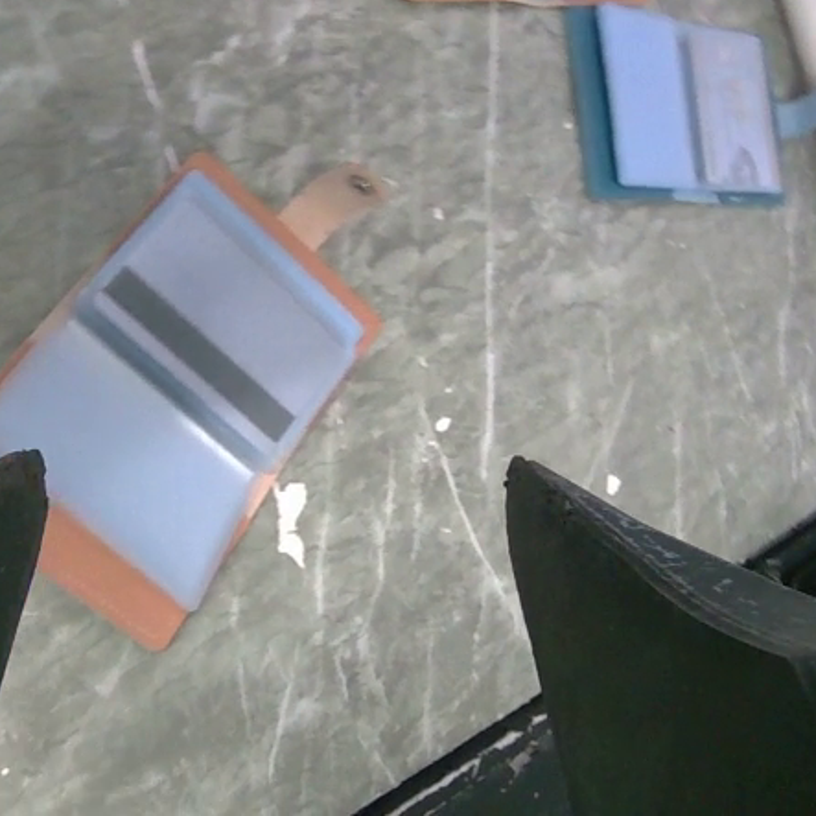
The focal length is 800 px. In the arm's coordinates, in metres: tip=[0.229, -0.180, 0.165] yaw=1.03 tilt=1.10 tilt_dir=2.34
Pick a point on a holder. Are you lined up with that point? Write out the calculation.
Holder: at (137, 431)
Going straight down, the gripper lands at: (113, 482)
Error right in the picture ≈ 0.010 m
Error up in the picture ≈ 0.018 m
Picture right, in the arm's axes = (cos(yaw), sin(yaw)) = (cos(1.03), sin(1.03)) = (0.515, 0.857)
Picture up, in the arm's axes = (-sin(yaw), cos(yaw)) = (-0.857, 0.515)
Move = error right × picture right + error up × picture up = 0.010 × (0.515, 0.857) + 0.018 × (-0.857, 0.515) = (-0.010, 0.018) m
New position = tip + move = (0.229, -0.180) + (-0.010, 0.018) = (0.219, -0.162) m
Distance to move = √((-0.010)² + 0.018²) = 0.021 m
Lined up (within 0.02 m)? 0.021 ≥ 0.02, so no
